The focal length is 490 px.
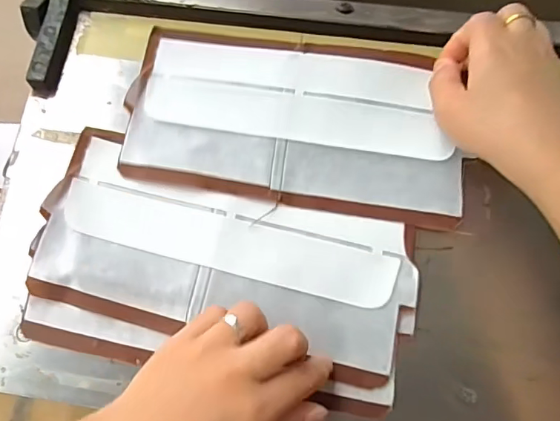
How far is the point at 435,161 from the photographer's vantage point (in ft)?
1.17

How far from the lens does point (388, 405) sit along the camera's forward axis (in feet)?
1.00

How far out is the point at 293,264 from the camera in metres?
0.32

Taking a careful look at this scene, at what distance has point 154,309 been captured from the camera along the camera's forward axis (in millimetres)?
297

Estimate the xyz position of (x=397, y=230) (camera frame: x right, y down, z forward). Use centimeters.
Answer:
(7.2, 1.3, 33.8)

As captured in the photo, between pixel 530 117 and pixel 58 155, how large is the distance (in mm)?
288

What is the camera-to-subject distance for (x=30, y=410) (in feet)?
1.25

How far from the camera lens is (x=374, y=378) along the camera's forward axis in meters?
0.31

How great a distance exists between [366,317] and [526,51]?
180 mm

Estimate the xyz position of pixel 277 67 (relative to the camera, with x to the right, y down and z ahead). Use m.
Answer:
(-0.004, -0.104, 0.362)

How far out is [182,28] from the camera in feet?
1.19

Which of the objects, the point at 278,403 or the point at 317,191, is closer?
the point at 278,403

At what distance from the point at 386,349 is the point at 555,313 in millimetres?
107

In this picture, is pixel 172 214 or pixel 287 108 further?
pixel 287 108

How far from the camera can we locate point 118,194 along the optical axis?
1.039 feet

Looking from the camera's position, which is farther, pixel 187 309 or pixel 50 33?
pixel 50 33

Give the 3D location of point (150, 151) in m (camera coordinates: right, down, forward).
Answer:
(-0.090, -0.041, 0.330)

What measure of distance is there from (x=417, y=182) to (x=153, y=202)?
17.5cm

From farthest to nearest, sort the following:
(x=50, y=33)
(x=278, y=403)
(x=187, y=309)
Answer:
(x=50, y=33) → (x=187, y=309) → (x=278, y=403)

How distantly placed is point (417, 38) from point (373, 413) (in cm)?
26.0

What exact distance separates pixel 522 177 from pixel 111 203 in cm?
24.4

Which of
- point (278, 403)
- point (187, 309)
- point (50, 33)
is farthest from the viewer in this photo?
point (50, 33)

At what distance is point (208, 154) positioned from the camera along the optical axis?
335 mm
